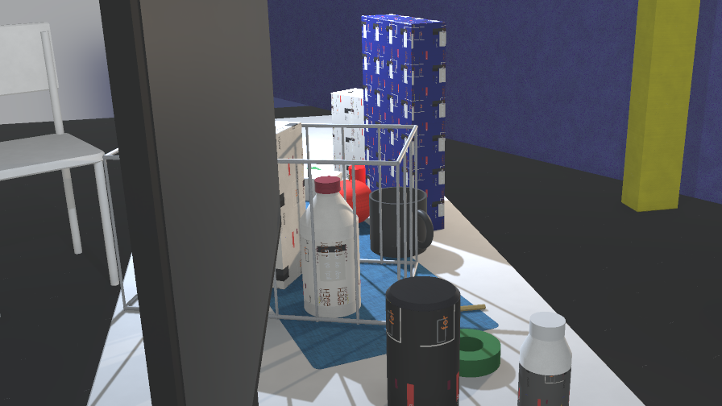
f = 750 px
**Question:** Which one's further back, the mug seen at (x=391, y=222) or the bottle seen at (x=545, y=362)?
A) the bottle B) the mug
**Answer:** B) the mug

**Question:** What's the depth of the box seen at (x=406, y=99) in this frame?
A) 43.0 inches B) 24.0 inches
**Answer:** A) 43.0 inches

**Question:** Is the spot at (x=231, y=238) set back farther from the camera than the spot at (x=561, y=241)?
A) Yes B) No
**Answer:** B) No

**Question:** Please report the distance between the lens and the spot at (x=374, y=78).
A) 47.1 inches B) 74.9 inches
**Answer:** A) 47.1 inches

